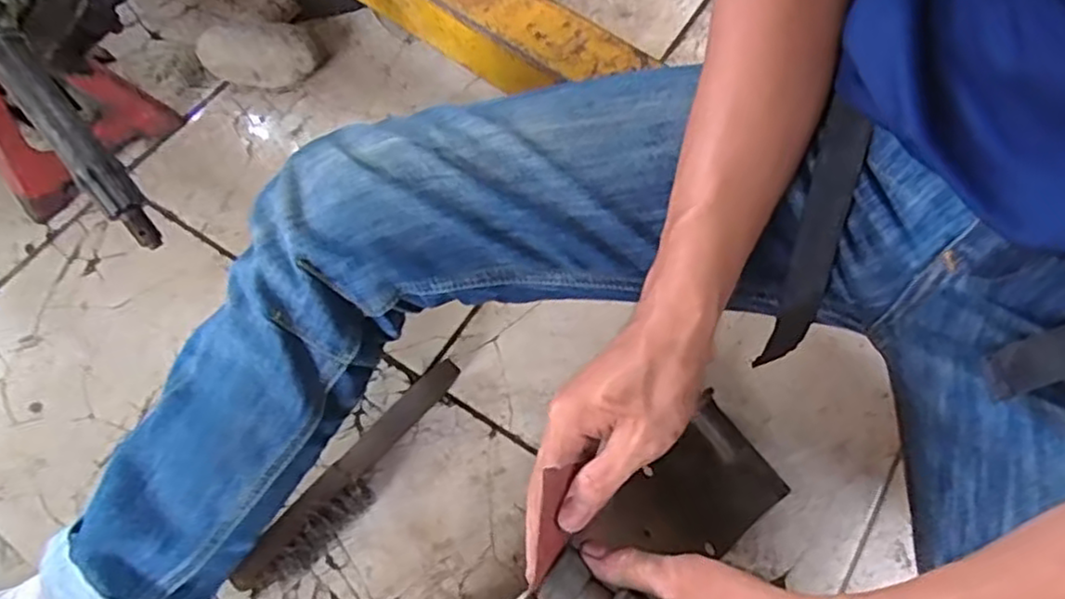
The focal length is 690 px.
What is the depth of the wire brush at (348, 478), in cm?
58.7
